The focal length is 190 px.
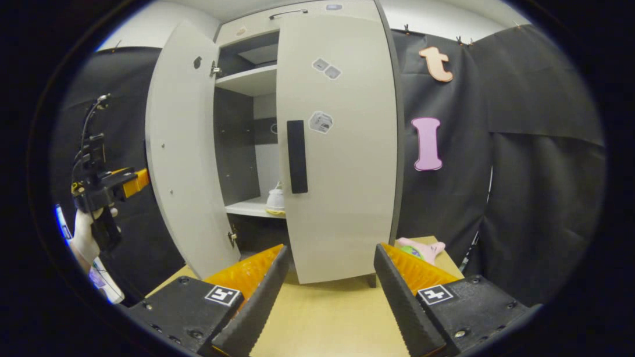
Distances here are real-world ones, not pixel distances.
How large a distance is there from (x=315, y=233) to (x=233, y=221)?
33.1cm

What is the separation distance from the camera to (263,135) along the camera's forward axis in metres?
0.73

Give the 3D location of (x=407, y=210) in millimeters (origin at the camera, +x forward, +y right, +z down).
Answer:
(971, 524, 216)

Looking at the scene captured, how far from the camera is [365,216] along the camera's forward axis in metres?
0.40

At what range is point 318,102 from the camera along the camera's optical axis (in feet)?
1.09

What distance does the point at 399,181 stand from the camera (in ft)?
1.26

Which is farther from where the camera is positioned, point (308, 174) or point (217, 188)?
point (217, 188)

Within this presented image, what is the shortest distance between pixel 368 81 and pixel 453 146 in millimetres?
816

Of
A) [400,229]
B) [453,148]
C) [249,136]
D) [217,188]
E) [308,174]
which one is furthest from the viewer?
[400,229]

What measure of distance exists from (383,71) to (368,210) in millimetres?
355

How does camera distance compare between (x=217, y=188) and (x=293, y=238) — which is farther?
(x=217, y=188)

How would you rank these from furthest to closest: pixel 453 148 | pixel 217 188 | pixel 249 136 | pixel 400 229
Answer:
pixel 400 229
pixel 453 148
pixel 249 136
pixel 217 188

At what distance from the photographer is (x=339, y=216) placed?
1.290 ft

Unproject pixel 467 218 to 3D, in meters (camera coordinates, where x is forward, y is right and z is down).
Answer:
(0.880, 0.959, 0.299)

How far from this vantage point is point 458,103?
29.09 inches

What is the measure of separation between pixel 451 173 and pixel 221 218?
3.701 ft

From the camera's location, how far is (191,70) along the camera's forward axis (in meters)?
0.31

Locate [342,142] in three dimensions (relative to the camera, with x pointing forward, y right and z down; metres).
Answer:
(0.356, 0.048, -0.081)

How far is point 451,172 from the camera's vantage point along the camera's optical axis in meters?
0.85

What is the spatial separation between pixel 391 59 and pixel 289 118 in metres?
0.29

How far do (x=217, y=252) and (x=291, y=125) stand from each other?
0.46 metres

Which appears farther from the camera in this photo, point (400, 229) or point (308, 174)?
point (400, 229)

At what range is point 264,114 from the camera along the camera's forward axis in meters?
0.71
